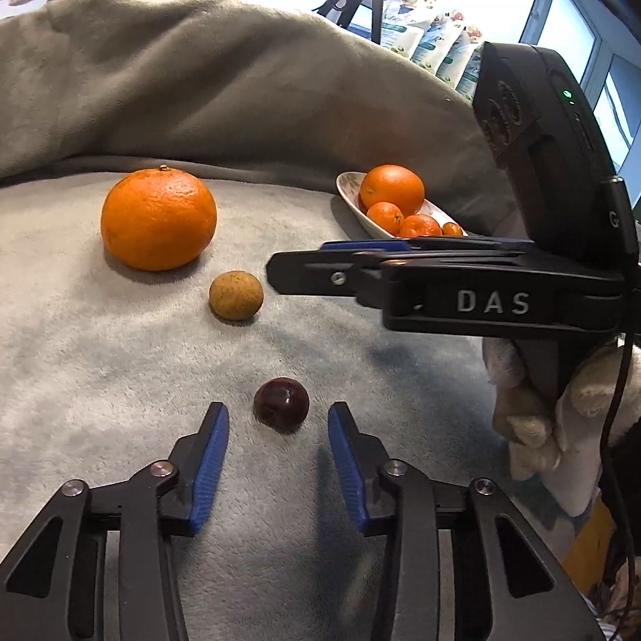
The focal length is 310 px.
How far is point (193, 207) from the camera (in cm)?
15.2
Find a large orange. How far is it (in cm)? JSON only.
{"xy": [158, 219], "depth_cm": 14.2}
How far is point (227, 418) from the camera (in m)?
0.117
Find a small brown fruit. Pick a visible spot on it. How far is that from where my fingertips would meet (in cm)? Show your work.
Where the fingertips would meet: pixel (278, 411), depth: about 13.1 cm
Small brown fruit: pixel (237, 293), depth: about 15.4 cm
Forward = object depth - fingertip depth = 15.4 - 13.1 = 2.3 cm
Right of the fingertips: about -2.1 cm
Down from the fingertips: about -5.4 cm
Distance = sqrt(forward^2 + right^2 + down^2) = sqrt(2.3^2 + (-2.1)^2 + (-5.4)^2) = 6.2 cm
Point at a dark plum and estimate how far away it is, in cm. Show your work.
Position in the image: (282, 404)
Edges: (257, 390), (306, 416)
Apparent span = sqrt((306 - 257)^2 + (416 - 390)^2) = 55 px
Physical span: about 2.4 cm
Depth = focal length * physical span / apparent span = 310 * 2.4 / 55 = 13.5 cm
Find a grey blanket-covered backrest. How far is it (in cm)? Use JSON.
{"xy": [184, 90], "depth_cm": 20.1}
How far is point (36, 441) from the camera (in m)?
0.091
